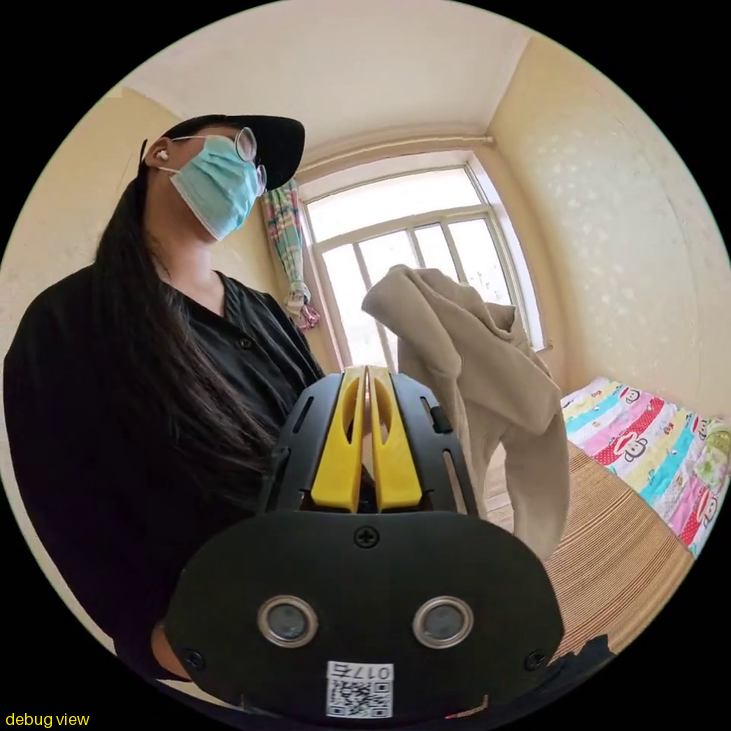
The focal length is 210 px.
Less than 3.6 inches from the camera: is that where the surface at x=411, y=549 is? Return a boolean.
true
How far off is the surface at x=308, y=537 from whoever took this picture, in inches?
1.7
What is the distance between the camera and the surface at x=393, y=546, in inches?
1.7
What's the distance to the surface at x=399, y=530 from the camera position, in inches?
1.8
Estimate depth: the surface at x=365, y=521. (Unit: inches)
1.9
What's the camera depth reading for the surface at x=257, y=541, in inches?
1.6
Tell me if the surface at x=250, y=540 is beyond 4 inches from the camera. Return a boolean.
false
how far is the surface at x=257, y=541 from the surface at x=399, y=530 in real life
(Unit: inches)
1.5
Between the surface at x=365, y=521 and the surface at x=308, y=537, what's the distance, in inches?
0.6
